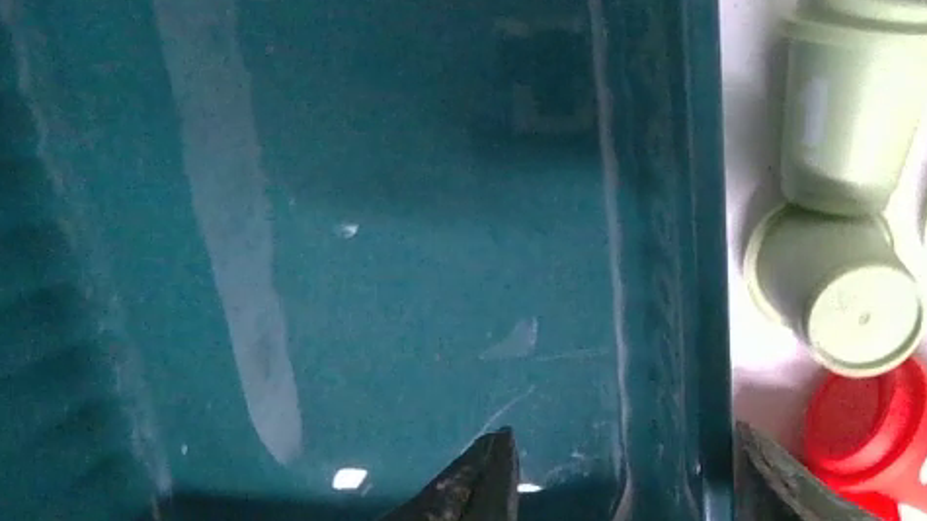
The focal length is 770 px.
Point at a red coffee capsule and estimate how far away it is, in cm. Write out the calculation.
Location: (883, 434)
Endpoints: (892, 500), (922, 365)
Apparent size = √((922 − 892)² + (500 − 365)²) = 138 px
Physical size ≈ 3.3 cm
Depth = focal length × physical size / apparent size = 770 × 3.3 / 138 = 18.4 cm
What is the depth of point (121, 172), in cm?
18.5
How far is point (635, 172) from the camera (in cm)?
17.4
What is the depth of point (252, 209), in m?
0.187
